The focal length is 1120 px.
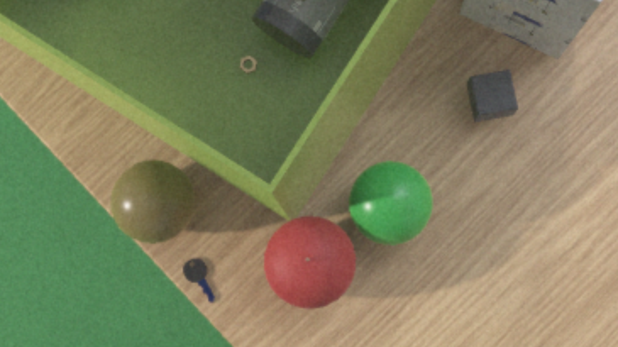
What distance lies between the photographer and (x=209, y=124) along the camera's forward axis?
3.072ft

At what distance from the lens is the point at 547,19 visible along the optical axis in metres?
0.848

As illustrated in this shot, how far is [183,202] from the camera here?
2.884 feet

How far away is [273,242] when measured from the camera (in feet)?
2.859

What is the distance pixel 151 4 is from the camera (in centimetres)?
95.2

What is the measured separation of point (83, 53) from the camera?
3.115 feet

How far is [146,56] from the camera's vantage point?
3.105 ft

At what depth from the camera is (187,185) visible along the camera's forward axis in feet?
2.910

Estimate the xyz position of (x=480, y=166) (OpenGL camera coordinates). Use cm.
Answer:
(14.2, 0.6, -92.4)

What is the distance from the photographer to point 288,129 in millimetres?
933
